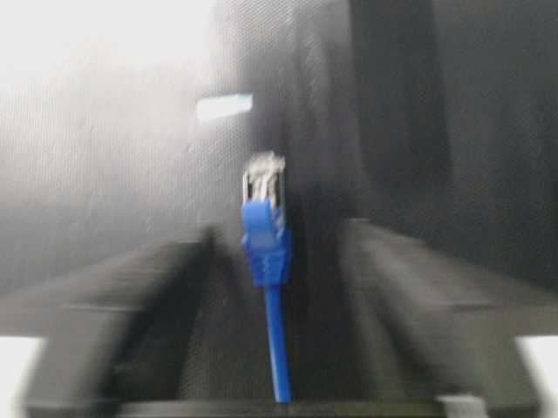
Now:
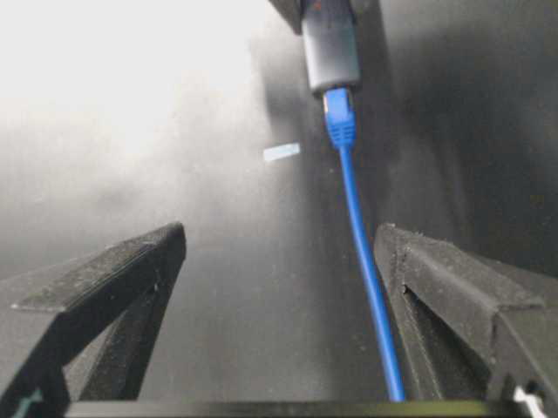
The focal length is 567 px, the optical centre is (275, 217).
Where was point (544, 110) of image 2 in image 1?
out of view
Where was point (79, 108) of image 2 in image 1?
out of view
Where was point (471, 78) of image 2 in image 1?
out of view
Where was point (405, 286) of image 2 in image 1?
on the gripper
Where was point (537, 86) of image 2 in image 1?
out of view
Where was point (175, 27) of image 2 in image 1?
out of view
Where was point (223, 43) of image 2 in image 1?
out of view
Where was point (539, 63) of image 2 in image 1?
out of view
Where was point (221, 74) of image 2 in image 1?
out of view
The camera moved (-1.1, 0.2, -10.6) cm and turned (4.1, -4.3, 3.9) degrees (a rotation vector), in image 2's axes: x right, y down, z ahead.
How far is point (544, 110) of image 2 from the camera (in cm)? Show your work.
Same point in image 1: out of view, so can't triangulate
Depth by eye ≈ 26.3 cm
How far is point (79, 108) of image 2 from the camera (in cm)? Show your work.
Same point in image 1: out of view, so can't triangulate
Depth by eye ≈ 31.9 cm
